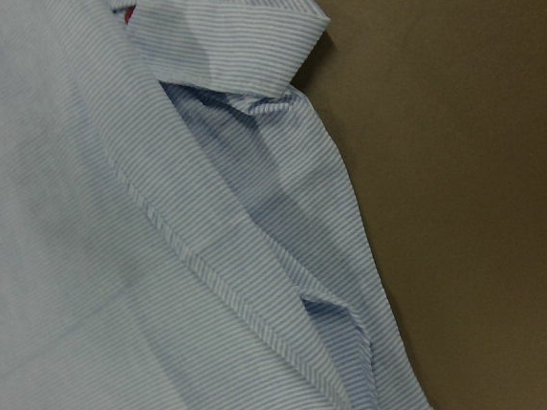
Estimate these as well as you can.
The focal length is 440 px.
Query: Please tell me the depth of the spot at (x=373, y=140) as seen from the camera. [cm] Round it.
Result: 23
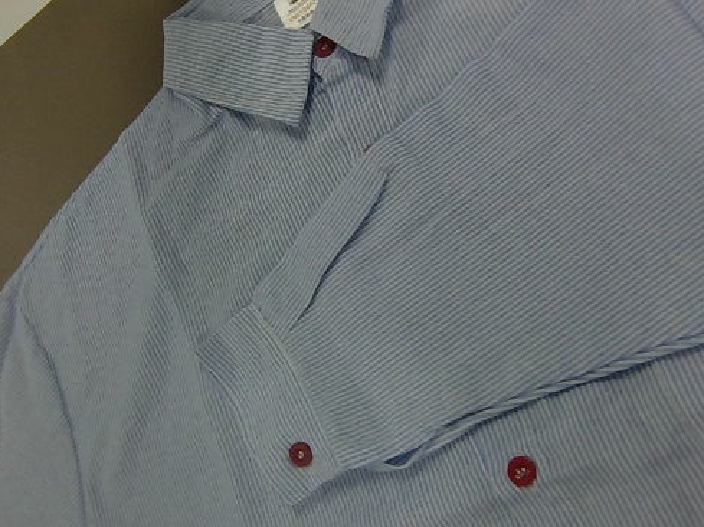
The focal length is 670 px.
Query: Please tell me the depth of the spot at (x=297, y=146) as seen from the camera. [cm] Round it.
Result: 36
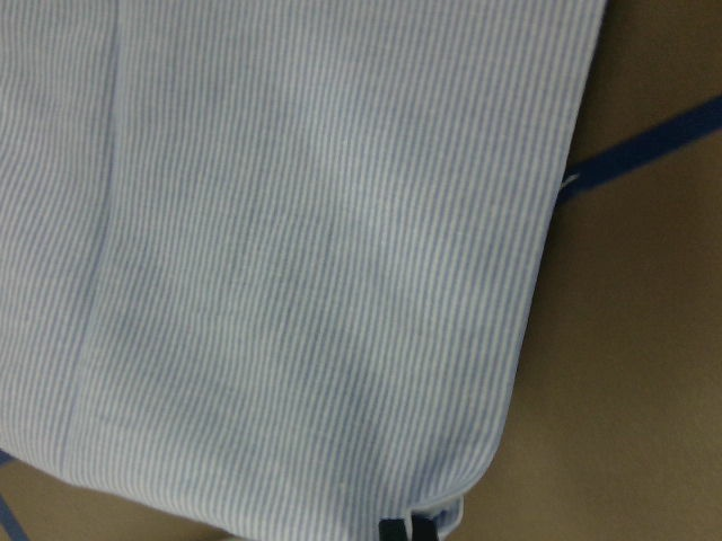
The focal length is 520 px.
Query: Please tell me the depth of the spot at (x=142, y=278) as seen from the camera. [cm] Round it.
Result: 20
